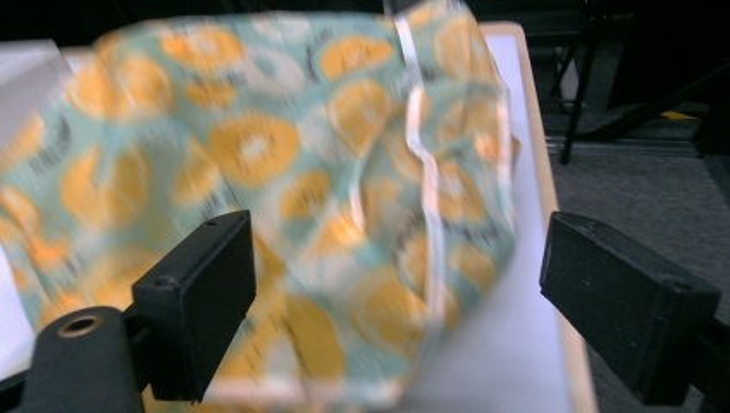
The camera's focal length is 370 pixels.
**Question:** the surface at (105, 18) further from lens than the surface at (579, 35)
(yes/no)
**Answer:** Yes

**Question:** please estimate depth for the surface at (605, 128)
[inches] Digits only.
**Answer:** 44.6

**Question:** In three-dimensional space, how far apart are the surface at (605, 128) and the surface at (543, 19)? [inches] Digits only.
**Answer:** 16.5

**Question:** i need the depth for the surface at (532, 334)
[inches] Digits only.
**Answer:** 7.2

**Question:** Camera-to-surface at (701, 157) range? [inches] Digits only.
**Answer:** 42.1

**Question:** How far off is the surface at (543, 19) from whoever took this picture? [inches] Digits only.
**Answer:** 36.7

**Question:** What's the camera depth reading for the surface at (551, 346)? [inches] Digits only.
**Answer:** 6.9

